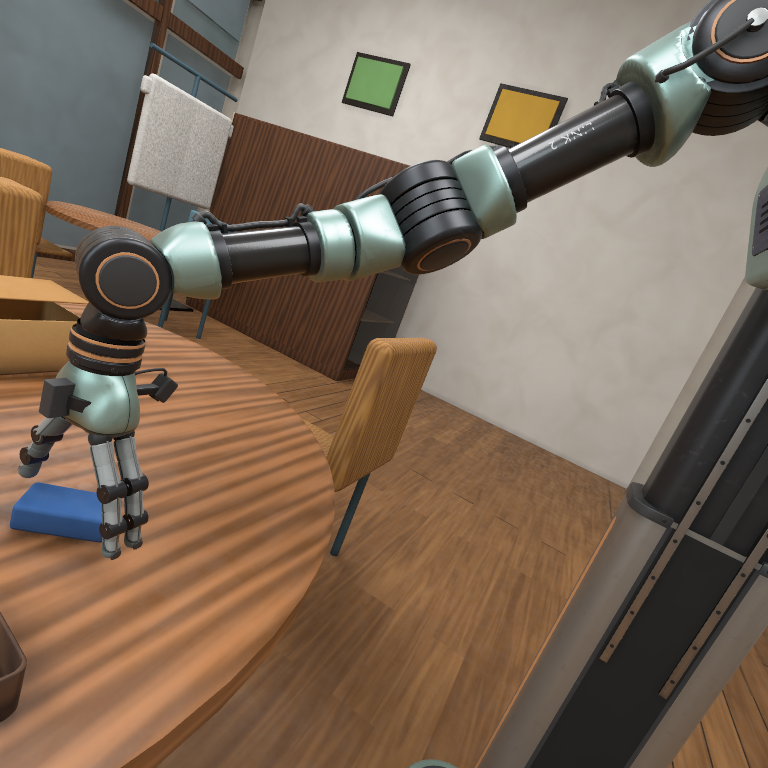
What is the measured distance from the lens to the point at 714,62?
42.4 centimetres

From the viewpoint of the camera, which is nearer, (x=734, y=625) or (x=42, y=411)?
(x=42, y=411)

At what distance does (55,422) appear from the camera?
45.8cm

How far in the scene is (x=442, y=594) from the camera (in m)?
1.91

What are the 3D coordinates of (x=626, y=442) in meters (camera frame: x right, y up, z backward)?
(2.160, -0.521, -4.240)

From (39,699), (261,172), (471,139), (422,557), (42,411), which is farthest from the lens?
(471,139)

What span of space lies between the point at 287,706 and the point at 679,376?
158.31 inches

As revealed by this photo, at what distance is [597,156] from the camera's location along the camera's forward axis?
0.48m

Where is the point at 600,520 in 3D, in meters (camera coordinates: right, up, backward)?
(1.506, -0.950, -3.311)

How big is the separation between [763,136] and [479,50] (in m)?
2.49

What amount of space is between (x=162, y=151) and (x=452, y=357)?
10.232ft

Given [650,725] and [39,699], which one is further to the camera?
[650,725]

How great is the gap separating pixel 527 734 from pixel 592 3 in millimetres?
5247

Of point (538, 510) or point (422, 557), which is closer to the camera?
point (422, 557)

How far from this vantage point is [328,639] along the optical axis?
149.1 centimetres

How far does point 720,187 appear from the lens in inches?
149.42

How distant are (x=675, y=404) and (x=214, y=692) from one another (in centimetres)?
462.1

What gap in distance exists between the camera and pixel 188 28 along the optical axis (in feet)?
15.75

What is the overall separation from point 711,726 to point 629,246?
3.50 metres

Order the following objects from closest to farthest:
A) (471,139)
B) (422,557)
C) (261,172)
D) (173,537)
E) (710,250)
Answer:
(173,537)
(422,557)
(710,250)
(261,172)
(471,139)

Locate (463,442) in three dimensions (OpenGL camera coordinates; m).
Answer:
(0.642, -0.472, -3.844)

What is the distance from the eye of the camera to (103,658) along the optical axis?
1.297 ft

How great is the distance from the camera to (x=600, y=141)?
47.4 cm
